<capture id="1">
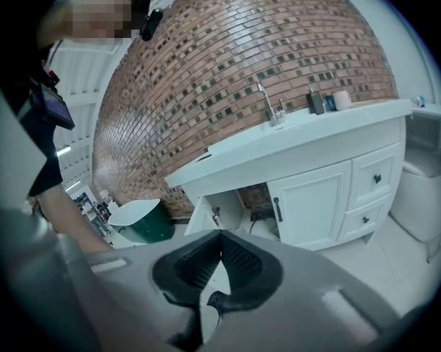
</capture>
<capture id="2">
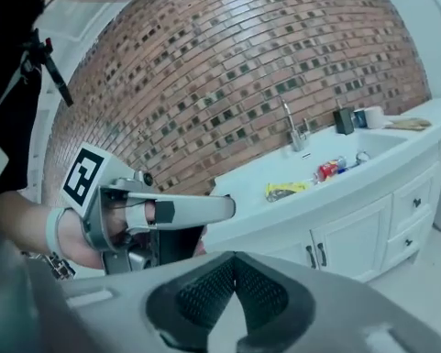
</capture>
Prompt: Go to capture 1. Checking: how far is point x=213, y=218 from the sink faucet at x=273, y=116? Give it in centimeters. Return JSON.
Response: {"estimate_cm": 65.8}

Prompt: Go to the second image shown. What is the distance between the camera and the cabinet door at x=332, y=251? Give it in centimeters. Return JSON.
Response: {"estimate_cm": 34.0}

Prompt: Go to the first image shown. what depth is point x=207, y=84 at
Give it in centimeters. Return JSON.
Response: {"estimate_cm": 62.5}

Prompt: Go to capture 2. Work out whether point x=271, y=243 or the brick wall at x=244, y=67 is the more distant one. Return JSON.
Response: {"estimate": "brick wall at x=244, y=67"}

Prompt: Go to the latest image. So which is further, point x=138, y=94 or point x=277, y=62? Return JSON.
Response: {"estimate": "point x=138, y=94"}

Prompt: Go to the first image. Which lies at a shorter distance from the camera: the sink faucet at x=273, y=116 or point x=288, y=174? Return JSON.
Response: {"estimate": "point x=288, y=174"}

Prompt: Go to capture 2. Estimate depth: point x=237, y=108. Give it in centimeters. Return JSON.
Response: {"estimate_cm": 71.2}

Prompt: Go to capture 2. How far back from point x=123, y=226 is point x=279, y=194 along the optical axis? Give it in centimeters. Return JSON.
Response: {"estimate_cm": 45.7}

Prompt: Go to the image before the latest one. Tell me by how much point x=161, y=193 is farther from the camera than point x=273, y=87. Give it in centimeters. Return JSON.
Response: {"estimate_cm": 85.7}

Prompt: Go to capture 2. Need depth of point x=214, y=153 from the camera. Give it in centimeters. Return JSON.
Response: {"estimate_cm": 82.0}

